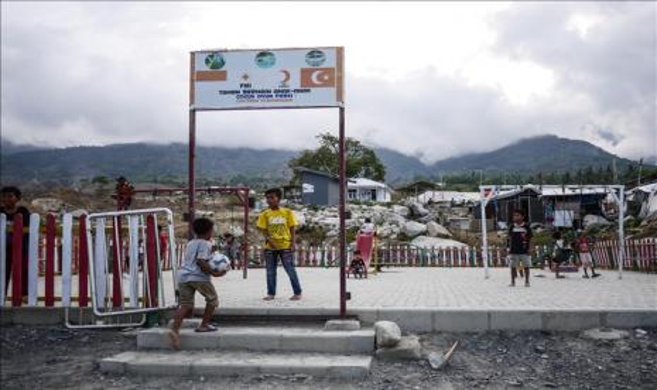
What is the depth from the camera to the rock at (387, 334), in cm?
577.0
